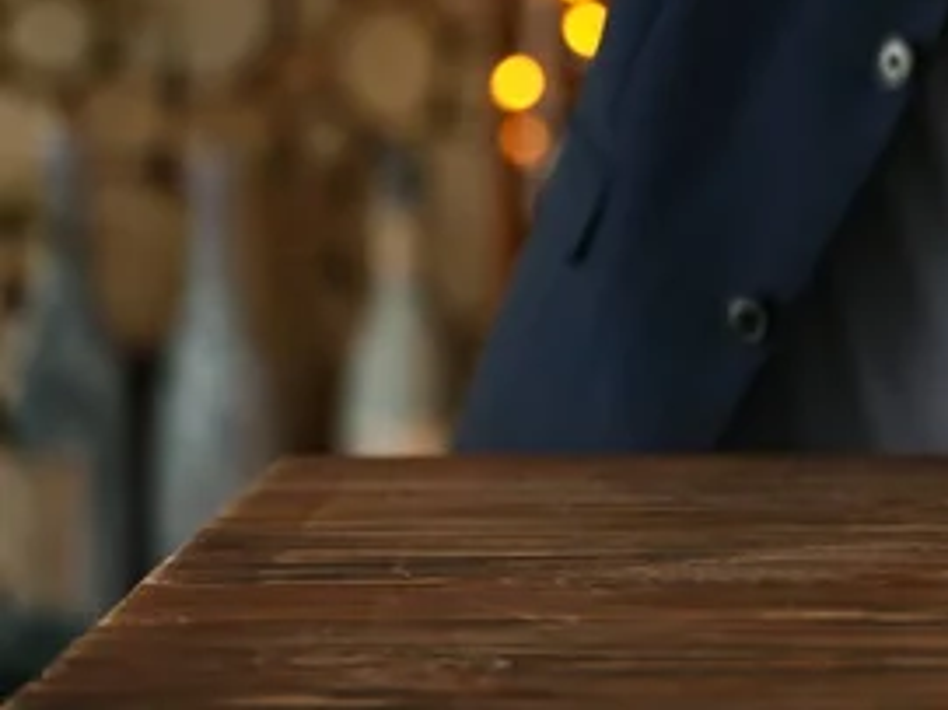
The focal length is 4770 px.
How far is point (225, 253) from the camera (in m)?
3.273
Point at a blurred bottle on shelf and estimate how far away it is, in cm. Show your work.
Pixel: (211, 368)
Endpoints: (187, 540), (222, 148)
Apparent span = √((222 − 187)² + (540 − 148)²) = 394 px
Actual span ≈ 26.8 cm
Depth = focal length × actual span / apparent span = 4770 × 26.8 / 394 = 324.5 cm
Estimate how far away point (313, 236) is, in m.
3.395
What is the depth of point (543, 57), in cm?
319.1
